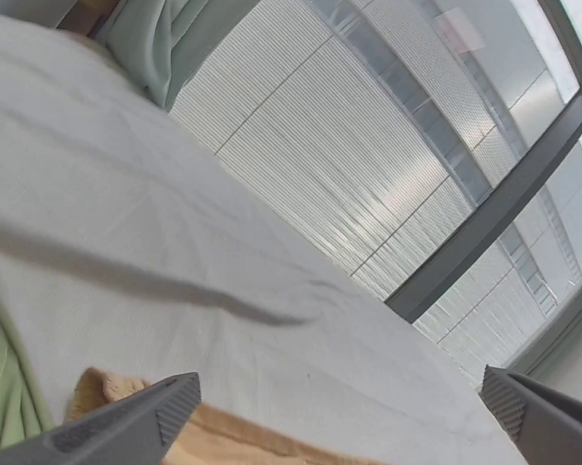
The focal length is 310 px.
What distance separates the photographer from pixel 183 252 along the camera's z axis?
37.0 centimetres

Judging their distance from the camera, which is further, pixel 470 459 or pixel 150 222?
pixel 470 459

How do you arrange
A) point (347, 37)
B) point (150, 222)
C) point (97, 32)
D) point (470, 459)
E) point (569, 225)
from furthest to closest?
point (569, 225)
point (347, 37)
point (97, 32)
point (470, 459)
point (150, 222)

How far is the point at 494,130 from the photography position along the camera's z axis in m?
1.152

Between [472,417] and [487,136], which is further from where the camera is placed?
[487,136]

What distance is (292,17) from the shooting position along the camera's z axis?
2.871 feet

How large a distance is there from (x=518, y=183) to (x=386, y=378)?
1.219m

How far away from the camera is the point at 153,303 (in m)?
0.266

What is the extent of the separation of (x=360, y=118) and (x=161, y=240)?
899mm

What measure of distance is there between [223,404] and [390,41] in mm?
1168

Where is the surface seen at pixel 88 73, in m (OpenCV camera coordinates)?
(-0.432, -0.323, 0.542)

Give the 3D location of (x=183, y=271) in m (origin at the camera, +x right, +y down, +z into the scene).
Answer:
(-0.120, 0.043, 0.336)

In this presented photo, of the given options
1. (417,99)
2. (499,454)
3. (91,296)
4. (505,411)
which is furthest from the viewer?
(417,99)

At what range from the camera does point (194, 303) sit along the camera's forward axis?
30.9 cm

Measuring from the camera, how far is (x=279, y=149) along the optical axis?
1.034 meters

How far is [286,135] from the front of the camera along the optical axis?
102.0 cm

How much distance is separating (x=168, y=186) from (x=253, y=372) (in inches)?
12.82

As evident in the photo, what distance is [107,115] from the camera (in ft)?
1.616

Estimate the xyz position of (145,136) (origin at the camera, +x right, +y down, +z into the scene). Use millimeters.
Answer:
(-291, -186, 574)

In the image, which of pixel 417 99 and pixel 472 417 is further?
pixel 417 99

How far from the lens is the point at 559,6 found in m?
0.903

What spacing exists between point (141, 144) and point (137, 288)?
0.363 m

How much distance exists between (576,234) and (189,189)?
200.0 cm
